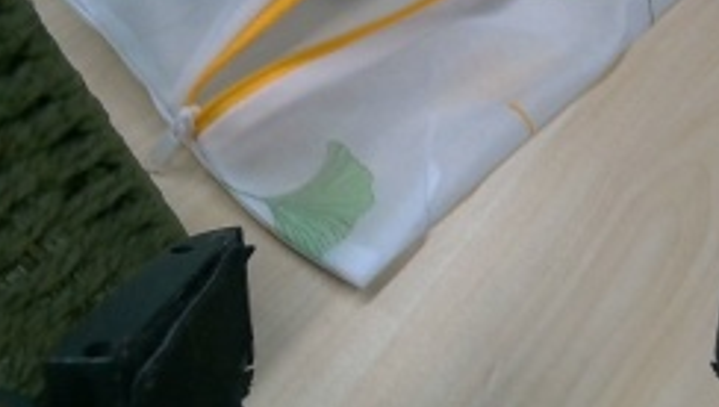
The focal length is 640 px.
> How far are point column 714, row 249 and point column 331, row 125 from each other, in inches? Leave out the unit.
5.3
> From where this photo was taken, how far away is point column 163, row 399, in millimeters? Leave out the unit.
73
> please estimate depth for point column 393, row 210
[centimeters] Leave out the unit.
20.8
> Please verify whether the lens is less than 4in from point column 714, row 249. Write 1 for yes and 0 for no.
0
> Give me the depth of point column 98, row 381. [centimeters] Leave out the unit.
6.6
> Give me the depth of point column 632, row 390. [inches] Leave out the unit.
6.6
